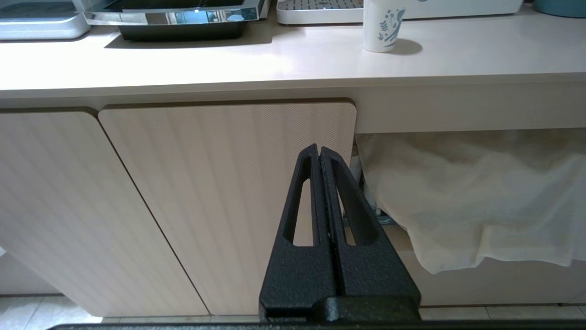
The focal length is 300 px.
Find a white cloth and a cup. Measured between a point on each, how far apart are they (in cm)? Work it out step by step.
White cloth: at (481, 190), depth ≈ 74.2 cm
Cup: at (383, 14), depth ≈ 44.6 cm
Offset in the image plane ≈ 44.2 cm
Depth offset = 74.2 - 44.6 = 29.6 cm
Straight-line distance = √(offset in the image plane² + depth offset²) = √(44.2² + 29.6²) = 53.2 cm
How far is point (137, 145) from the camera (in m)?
0.503
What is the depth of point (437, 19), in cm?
61.0
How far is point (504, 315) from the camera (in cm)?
100.5
